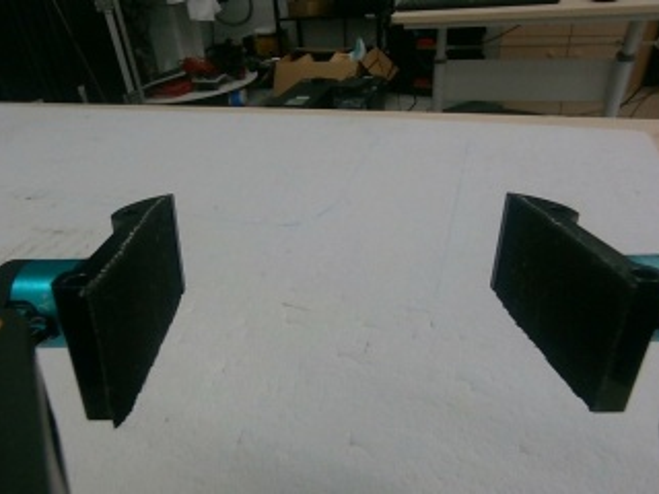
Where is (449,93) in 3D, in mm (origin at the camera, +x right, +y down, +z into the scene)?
(466, -598, 1770)

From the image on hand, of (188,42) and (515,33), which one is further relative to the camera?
(188,42)

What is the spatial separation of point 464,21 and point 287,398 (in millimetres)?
1314

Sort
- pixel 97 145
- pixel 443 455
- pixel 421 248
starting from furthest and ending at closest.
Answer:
1. pixel 97 145
2. pixel 421 248
3. pixel 443 455

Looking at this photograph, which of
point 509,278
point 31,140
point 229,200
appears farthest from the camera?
point 31,140

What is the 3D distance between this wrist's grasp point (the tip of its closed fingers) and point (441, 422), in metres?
0.075

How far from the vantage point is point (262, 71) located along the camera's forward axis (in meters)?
3.079

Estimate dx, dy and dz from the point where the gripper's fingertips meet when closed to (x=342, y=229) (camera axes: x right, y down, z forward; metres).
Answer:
(0.005, -0.016, 0.146)

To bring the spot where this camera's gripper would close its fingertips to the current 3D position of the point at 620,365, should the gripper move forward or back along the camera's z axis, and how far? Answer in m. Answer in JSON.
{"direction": "back", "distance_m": 0.034}

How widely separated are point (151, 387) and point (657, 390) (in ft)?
0.598

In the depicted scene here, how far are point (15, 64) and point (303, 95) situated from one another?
115.3 cm

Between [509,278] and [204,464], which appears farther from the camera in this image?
[204,464]

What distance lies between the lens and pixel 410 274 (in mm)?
220

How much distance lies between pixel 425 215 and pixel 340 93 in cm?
158.3

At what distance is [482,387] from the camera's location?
164 mm

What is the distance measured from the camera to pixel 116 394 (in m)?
0.073

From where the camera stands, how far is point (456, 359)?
0.175 m

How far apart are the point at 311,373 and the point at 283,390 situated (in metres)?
0.013

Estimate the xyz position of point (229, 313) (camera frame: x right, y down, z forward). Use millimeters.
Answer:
(-46, 31, 203)

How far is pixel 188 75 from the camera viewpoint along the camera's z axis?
2.669m

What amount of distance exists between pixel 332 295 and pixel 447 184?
132 millimetres

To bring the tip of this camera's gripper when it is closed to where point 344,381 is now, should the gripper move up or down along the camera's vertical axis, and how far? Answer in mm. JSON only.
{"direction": "down", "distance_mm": 44}

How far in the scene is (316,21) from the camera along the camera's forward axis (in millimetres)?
3007

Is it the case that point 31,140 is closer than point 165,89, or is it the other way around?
point 31,140

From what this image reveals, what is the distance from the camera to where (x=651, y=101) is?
2.094 m

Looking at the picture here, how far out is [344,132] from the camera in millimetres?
392

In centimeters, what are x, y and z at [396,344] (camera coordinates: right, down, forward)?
(2.7, 4.0, 18.3)
